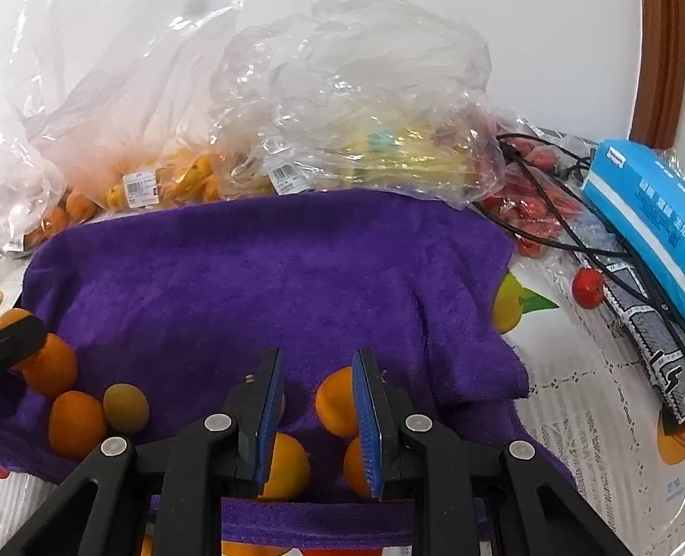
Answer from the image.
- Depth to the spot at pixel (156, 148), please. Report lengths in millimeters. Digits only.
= 261
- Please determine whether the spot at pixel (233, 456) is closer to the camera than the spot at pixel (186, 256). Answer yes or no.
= Yes.
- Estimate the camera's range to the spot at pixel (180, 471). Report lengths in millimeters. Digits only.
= 58
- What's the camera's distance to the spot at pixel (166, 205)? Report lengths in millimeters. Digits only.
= 293
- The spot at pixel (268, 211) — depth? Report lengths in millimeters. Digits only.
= 243
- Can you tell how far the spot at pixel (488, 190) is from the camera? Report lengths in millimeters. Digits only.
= 196
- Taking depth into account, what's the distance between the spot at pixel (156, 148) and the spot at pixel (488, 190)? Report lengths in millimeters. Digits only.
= 274
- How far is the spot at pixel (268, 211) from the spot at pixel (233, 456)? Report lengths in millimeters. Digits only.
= 197
